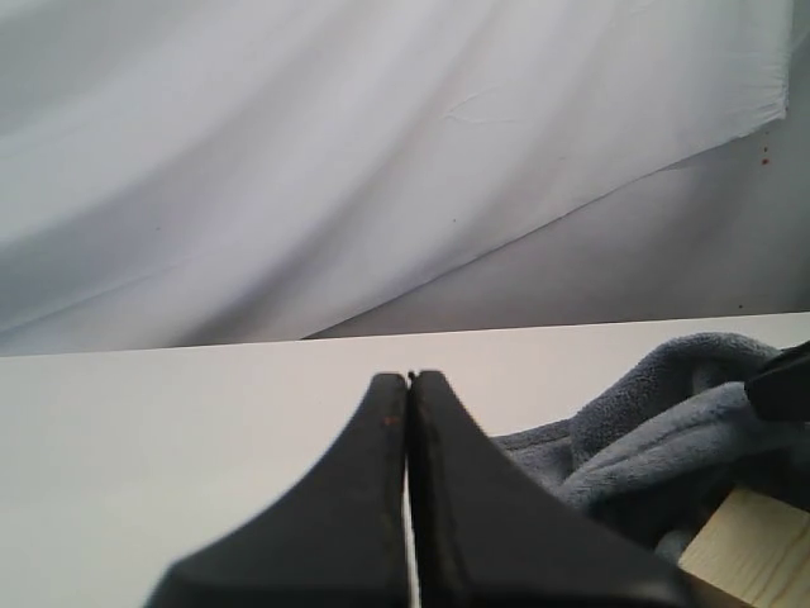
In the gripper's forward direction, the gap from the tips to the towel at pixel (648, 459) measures 3.8 in.
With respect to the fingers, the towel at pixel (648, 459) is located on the right.
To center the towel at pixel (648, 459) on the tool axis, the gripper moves 3.6 in to the right and 3.0 in down.
